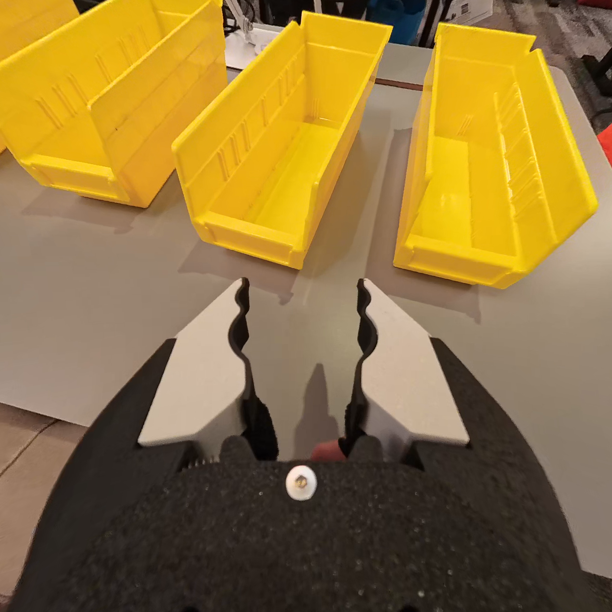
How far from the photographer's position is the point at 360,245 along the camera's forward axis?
0.270 meters

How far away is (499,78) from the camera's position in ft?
1.017

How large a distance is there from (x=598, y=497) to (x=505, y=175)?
26.8cm

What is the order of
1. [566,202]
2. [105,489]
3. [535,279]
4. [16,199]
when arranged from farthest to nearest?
[16,199]
[535,279]
[566,202]
[105,489]

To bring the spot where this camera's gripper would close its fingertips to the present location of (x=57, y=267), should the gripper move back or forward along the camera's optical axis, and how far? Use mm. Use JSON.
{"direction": "forward", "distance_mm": 93}

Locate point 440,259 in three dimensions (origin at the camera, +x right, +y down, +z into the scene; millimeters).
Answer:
(111, -39, 212)

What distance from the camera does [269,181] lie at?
12.10 inches

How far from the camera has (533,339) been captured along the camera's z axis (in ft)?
0.744

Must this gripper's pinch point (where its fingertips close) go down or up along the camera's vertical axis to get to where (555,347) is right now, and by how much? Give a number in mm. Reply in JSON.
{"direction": "down", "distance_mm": 52}

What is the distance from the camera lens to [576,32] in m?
2.262

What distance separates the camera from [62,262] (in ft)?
0.813

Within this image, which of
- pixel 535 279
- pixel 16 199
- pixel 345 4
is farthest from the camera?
pixel 345 4

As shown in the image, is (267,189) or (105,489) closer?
(105,489)

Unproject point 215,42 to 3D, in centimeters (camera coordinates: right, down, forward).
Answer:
(-11.7, -33.8, 33.0)

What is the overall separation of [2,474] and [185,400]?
258 mm

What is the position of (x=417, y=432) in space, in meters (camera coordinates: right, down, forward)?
(0.027, 0.031, 0.062)

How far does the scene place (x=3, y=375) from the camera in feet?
0.649

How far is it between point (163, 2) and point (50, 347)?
0.446 meters

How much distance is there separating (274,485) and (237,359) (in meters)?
0.040

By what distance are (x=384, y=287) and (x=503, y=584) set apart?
0.223 m

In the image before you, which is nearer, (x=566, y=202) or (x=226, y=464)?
(x=226, y=464)

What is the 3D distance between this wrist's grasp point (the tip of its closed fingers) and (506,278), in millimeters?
171

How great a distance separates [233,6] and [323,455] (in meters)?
0.654

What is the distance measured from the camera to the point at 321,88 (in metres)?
0.343

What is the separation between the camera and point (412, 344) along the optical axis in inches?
3.46

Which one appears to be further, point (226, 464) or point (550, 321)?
point (550, 321)

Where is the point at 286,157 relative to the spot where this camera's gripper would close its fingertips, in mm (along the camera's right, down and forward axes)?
(-25, -176, 179)
